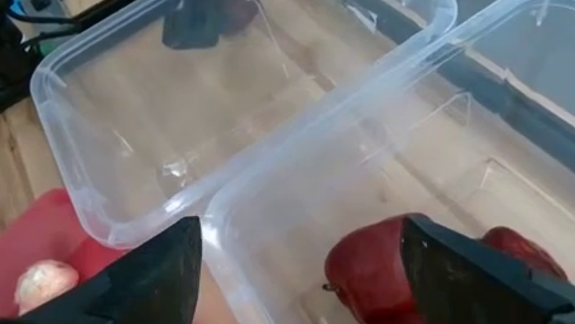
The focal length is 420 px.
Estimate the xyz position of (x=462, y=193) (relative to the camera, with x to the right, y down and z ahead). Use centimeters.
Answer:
(14.3, 2.6, 34.7)

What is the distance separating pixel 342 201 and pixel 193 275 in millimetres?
278

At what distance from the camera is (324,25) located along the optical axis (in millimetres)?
483

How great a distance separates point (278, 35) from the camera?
490 millimetres

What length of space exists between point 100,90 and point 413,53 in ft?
1.289

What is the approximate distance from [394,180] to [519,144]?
10.8 centimetres

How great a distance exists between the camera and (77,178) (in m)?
0.240

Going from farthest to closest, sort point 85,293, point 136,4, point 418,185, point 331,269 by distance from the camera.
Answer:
point 418,185
point 136,4
point 331,269
point 85,293

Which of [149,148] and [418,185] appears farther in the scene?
[149,148]

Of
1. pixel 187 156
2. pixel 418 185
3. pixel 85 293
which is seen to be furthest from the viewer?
pixel 187 156

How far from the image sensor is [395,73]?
0.234 m

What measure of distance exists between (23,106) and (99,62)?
0.274 m

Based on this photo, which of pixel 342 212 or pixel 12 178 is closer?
pixel 342 212

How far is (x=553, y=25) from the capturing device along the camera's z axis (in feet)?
0.840

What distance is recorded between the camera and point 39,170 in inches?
17.75

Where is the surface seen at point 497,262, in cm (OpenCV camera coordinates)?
(3.9, 1.9, 7.8)

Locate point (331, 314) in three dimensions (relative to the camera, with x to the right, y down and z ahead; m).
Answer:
(0.033, 0.115, 0.317)

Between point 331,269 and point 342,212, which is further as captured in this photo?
point 342,212

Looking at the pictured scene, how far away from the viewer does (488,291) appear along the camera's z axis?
72 millimetres

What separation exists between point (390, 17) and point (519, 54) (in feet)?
0.298

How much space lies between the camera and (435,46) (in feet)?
0.790

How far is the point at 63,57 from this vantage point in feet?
0.988

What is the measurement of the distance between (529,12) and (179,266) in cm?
27.4
